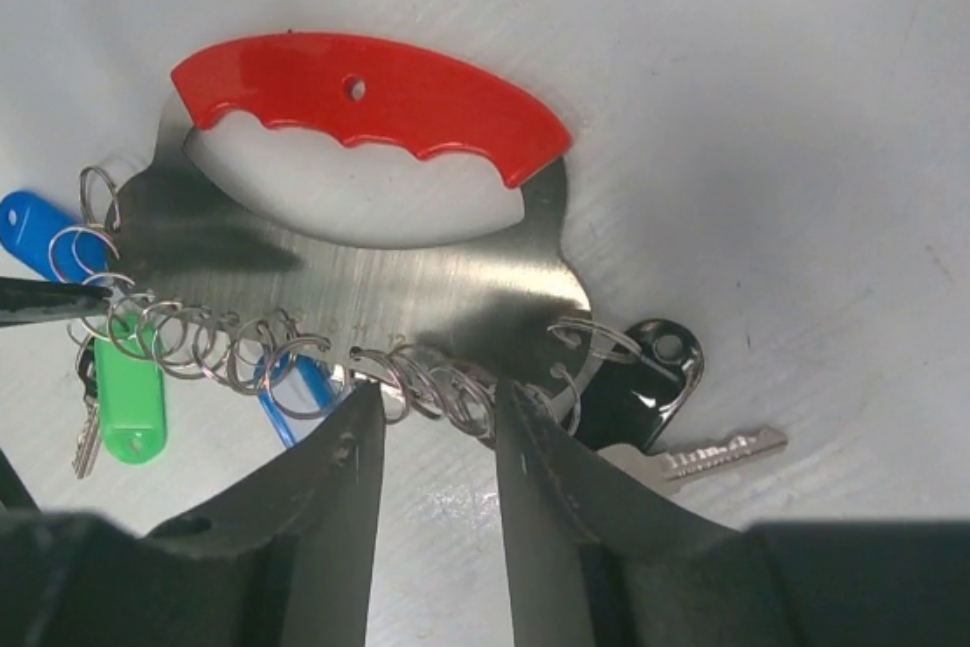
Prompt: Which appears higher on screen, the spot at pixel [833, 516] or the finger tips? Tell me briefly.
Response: In the image, the finger tips appear higher than the spot at pixel [833, 516].

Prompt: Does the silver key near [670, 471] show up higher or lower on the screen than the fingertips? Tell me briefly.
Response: The silver key near [670, 471] is lower in the picture.

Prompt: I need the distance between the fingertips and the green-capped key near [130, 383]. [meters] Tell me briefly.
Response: Roughly 0.120 metres.

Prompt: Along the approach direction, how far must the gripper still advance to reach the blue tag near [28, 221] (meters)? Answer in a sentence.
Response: The blue tag near [28, 221] is 0.084 metres ahead.

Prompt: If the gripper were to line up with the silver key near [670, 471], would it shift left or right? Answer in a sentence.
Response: I'd say right.

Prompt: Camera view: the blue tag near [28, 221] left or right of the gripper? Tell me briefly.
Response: Left!

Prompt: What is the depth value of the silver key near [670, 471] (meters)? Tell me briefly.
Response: 0.174 metres from the camera.

